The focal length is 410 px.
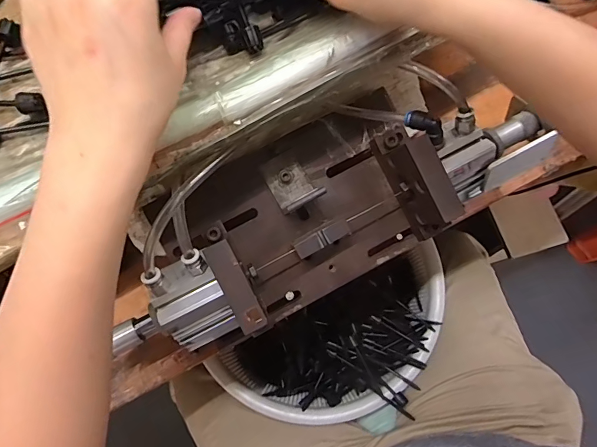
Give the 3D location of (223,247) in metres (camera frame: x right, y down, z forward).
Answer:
(-0.055, 0.018, 0.299)

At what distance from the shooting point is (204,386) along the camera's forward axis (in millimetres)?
586

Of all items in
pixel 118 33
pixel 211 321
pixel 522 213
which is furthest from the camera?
pixel 522 213

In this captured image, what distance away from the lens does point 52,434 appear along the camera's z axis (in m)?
0.197

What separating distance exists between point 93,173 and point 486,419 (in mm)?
470

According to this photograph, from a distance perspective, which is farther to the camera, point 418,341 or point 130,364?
point 418,341

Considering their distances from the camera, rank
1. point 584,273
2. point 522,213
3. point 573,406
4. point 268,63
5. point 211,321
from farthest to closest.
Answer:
point 584,273
point 522,213
point 573,406
point 211,321
point 268,63

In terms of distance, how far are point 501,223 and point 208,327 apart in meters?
0.858

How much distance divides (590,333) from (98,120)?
127.8cm

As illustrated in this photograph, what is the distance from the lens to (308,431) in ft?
1.684

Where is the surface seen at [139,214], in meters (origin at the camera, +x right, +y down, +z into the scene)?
(-0.145, -0.008, 0.372)

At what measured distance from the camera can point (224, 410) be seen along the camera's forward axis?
21.86 inches

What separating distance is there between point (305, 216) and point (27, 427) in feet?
0.818

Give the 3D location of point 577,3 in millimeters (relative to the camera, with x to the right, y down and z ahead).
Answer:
(332, -262, 487)

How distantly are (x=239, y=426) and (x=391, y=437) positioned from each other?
0.626 ft

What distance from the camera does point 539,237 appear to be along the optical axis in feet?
3.122

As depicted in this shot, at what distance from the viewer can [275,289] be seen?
36.9cm

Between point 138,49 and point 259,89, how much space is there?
9.5 centimetres

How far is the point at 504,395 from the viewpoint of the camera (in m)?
0.487

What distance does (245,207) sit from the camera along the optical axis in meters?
0.369

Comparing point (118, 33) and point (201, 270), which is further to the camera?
point (201, 270)

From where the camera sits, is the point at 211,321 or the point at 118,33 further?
the point at 211,321

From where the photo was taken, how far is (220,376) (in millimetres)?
542
